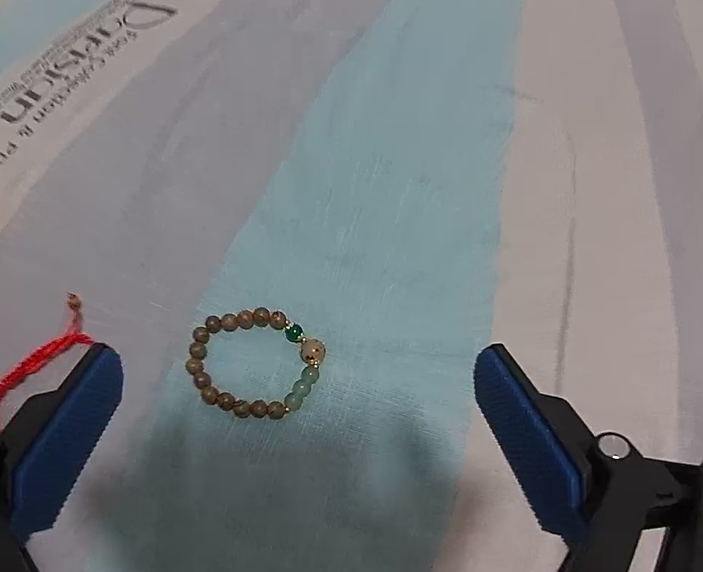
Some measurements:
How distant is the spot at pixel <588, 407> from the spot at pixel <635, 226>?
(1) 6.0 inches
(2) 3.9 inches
1
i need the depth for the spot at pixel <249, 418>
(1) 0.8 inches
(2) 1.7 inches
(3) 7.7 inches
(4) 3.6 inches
3
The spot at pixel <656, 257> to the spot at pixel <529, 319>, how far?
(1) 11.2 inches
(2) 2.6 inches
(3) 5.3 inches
3
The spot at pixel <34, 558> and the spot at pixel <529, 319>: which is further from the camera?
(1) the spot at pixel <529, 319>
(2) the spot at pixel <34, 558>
1
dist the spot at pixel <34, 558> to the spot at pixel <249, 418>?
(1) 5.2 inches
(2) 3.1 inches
1
